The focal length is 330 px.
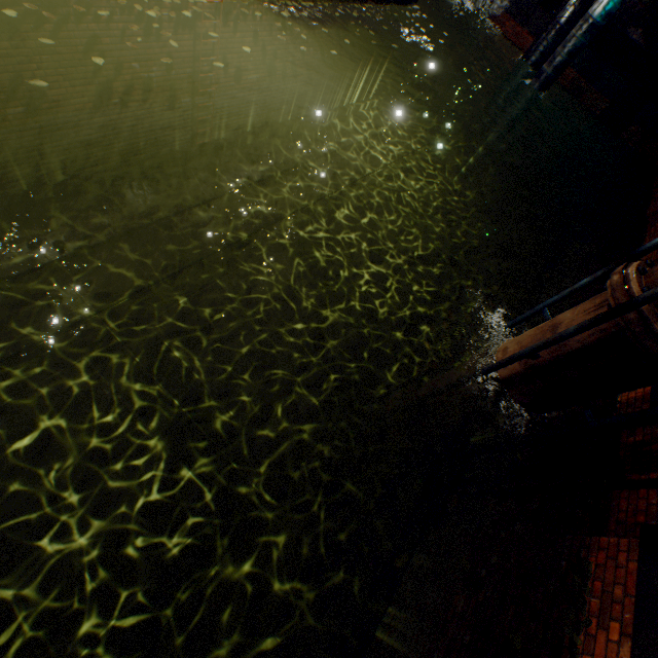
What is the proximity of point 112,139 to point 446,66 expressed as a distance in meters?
15.4

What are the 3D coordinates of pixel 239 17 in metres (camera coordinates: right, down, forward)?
(-1.84, -6.38, 6.75)

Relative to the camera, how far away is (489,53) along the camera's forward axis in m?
13.9

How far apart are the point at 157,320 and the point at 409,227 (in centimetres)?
885

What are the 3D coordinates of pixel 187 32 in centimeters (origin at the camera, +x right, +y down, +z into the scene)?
(-267, -561, 622)

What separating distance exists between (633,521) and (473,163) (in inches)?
549

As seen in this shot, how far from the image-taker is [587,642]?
3.01 metres

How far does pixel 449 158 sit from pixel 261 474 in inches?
608

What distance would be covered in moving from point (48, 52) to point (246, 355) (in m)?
5.91

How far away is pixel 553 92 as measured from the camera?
43.8ft

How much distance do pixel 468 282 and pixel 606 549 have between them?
9063mm

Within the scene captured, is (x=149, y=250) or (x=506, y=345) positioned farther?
(x=149, y=250)

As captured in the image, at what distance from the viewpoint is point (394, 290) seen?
10289mm

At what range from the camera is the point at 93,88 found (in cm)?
577

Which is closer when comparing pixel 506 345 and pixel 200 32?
pixel 506 345

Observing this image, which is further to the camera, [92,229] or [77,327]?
[92,229]

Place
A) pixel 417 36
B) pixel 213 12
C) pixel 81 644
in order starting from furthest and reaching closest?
pixel 417 36, pixel 213 12, pixel 81 644

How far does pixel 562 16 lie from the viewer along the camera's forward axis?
453 inches

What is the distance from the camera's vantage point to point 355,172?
11.9 meters

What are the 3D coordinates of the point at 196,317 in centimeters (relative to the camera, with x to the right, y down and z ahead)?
(-300, -27, 748)

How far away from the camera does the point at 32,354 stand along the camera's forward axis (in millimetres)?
5863

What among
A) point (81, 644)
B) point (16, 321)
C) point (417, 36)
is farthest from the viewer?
point (417, 36)

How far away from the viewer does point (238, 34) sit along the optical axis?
700cm
